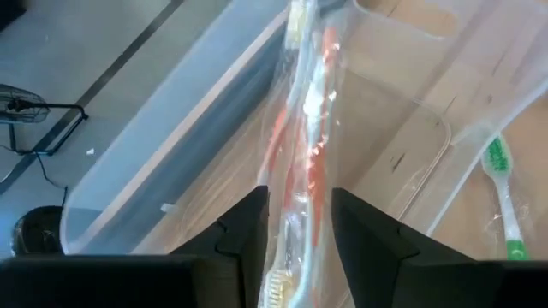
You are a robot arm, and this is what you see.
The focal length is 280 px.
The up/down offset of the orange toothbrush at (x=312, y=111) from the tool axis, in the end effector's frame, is 2.6 cm up.
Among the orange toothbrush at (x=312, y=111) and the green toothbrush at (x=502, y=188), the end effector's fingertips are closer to the orange toothbrush.
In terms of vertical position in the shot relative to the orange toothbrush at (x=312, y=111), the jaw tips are further down.
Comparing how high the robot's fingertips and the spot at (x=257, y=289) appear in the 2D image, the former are higher.
